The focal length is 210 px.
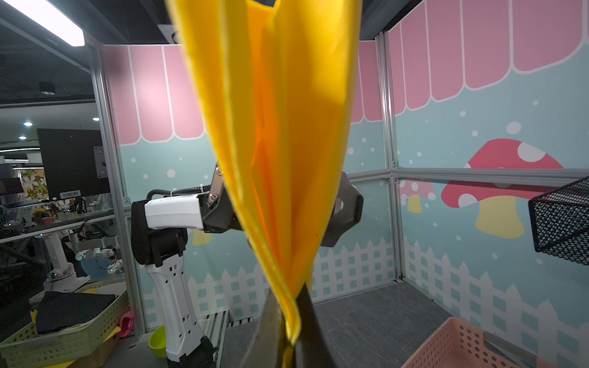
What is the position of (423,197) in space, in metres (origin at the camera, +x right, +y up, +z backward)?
(0.489, -0.073, -0.752)

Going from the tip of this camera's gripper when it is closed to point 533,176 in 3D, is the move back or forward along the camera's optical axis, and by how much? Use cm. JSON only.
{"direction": "forward", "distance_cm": 33.6}

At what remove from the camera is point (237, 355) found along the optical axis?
59.4 centimetres

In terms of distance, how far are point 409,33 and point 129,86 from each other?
38.79 inches

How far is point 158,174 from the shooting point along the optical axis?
2.376ft

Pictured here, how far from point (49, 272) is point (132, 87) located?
3.297 feet

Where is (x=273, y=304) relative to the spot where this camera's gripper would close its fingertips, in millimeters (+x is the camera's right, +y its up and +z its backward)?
(-5, 6, 19)

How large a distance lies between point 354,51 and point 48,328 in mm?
950

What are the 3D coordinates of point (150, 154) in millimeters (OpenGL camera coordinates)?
(-483, 70, -717)

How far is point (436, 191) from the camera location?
693 mm

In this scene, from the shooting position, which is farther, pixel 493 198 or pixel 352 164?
pixel 352 164

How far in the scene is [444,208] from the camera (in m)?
0.672

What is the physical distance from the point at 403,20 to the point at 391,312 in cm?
95.6

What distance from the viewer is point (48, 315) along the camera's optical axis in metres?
0.604

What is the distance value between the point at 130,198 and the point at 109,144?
178 mm

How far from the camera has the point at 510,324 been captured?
20.68 inches

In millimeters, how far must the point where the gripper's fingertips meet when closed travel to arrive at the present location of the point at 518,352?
648

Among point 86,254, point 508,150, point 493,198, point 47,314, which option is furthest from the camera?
point 86,254

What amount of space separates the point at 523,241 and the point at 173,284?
792 mm

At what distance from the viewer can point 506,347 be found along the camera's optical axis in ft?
1.446

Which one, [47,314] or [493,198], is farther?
[47,314]

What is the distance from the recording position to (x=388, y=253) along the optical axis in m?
0.904

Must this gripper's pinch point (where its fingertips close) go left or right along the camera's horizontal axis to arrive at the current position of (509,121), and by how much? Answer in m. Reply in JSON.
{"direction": "right", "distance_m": 0.519}

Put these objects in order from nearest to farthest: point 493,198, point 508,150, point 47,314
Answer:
1. point 508,150
2. point 493,198
3. point 47,314

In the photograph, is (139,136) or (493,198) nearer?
(493,198)

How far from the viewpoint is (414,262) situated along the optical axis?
2.716 ft

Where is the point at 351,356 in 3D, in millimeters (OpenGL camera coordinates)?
(166, -450, -550)
